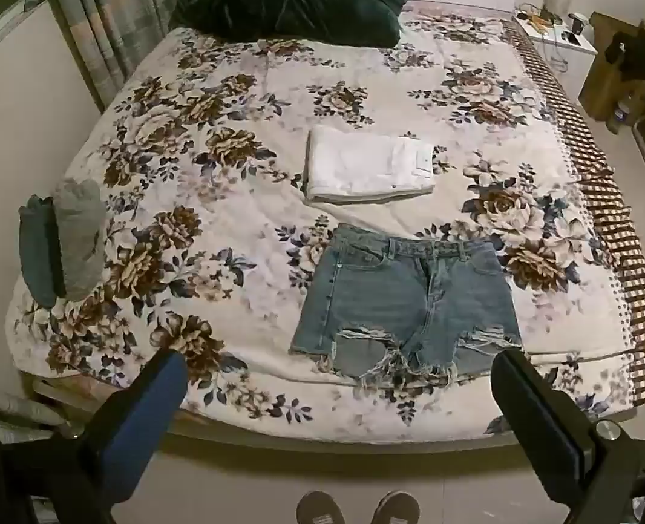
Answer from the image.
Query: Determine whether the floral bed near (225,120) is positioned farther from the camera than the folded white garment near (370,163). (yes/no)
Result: Yes
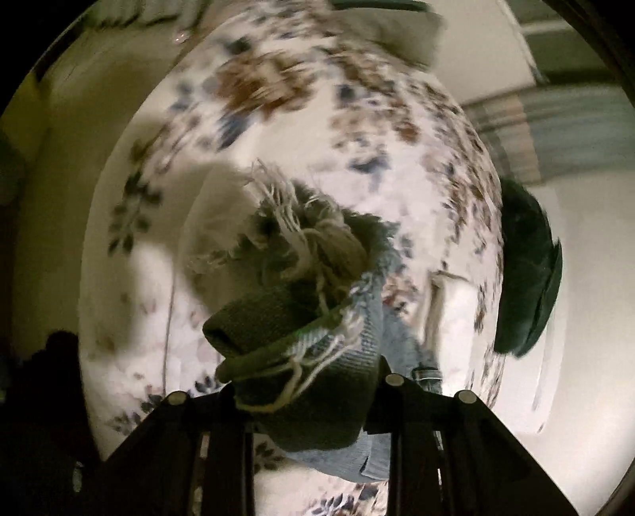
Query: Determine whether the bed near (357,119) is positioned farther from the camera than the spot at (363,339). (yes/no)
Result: Yes
